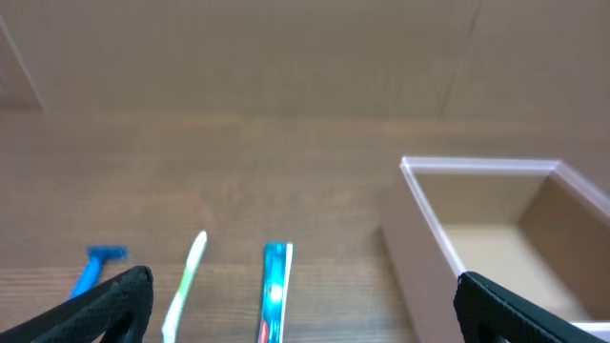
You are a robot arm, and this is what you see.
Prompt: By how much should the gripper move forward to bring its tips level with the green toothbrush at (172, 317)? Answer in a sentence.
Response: Moving straight along its axis, the tool tip reaches the level of the green toothbrush at (172, 317) after 11.9 centimetres.

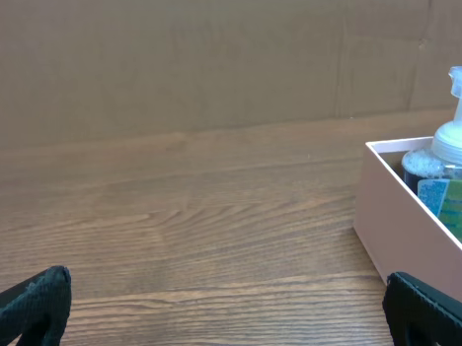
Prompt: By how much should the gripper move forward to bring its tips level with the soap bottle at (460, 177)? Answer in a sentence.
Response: Moving straight along its axis, the tool tip reaches the level of the soap bottle at (460, 177) after 15.0 centimetres.

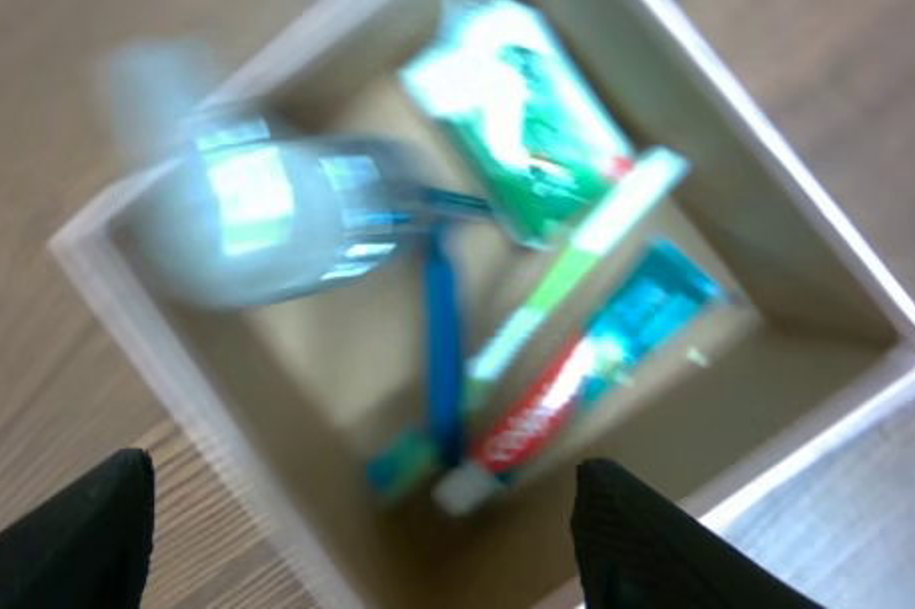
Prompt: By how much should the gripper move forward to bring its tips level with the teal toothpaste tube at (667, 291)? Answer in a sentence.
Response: Moving straight along its axis, the tool tip reaches the level of the teal toothpaste tube at (667, 291) after 16.8 centimetres.

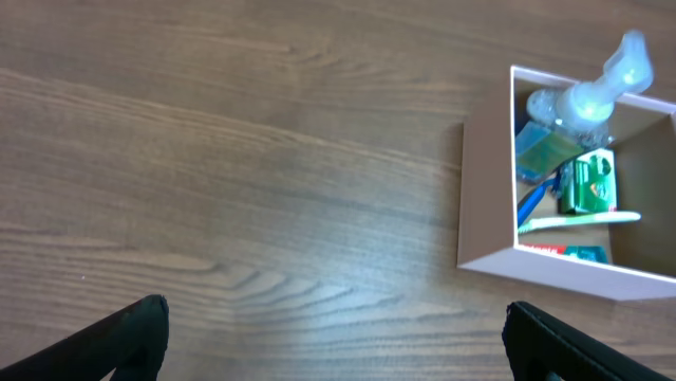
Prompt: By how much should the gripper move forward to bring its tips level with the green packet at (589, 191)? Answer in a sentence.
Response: Moving straight along its axis, the tool tip reaches the level of the green packet at (589, 191) after 27.3 centimetres.

